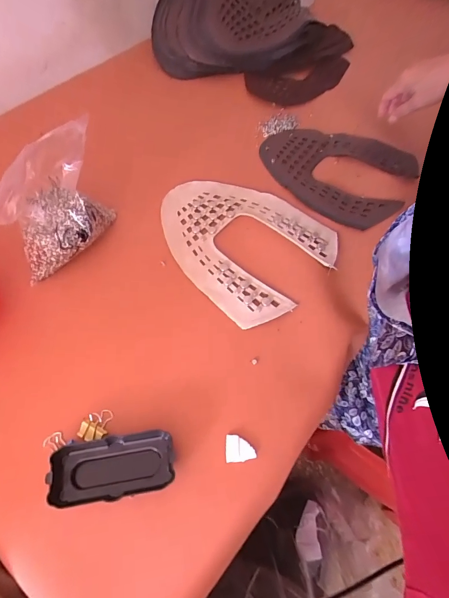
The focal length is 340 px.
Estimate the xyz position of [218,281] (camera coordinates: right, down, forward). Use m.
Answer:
(-0.008, -0.023, 0.445)

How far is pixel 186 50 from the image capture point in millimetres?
591

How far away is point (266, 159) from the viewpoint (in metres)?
0.551

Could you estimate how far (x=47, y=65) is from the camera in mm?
615

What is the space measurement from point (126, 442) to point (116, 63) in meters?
0.671

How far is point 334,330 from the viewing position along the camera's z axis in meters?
0.403

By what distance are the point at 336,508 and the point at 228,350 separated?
2.588ft

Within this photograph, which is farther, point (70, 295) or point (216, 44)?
point (216, 44)

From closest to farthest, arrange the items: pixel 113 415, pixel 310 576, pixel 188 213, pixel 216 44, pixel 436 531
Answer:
pixel 436 531 → pixel 113 415 → pixel 188 213 → pixel 216 44 → pixel 310 576

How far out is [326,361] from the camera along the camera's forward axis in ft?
1.263

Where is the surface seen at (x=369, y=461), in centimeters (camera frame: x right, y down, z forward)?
(35.2, 39.7, 83.1)

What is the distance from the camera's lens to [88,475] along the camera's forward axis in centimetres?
32.5

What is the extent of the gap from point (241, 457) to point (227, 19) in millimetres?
706

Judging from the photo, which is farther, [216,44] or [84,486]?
[216,44]

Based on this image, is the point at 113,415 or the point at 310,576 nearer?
the point at 113,415

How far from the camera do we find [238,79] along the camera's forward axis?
26.18 inches

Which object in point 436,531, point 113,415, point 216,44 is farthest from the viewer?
point 216,44

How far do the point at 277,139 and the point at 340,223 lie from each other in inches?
7.95

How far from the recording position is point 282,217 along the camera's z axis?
1.617ft

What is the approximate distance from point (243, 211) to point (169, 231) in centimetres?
11.2

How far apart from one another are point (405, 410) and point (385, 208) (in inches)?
13.43

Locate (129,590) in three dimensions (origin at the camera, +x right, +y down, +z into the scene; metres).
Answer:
(-0.080, 0.246, 0.289)

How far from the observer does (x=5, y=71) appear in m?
0.579
